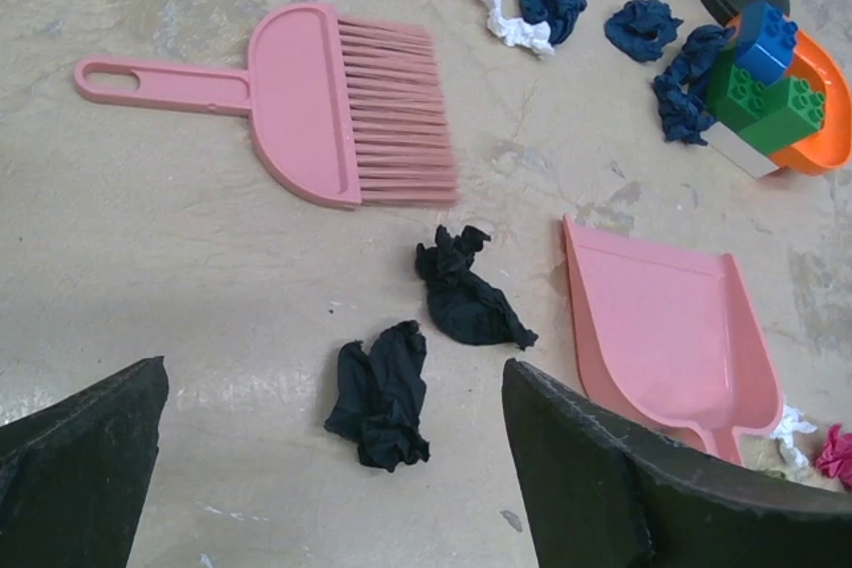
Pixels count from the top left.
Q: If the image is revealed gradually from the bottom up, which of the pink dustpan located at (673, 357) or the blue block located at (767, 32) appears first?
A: the pink dustpan
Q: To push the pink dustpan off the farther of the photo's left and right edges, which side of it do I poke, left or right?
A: right
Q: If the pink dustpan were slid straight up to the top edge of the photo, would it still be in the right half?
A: yes
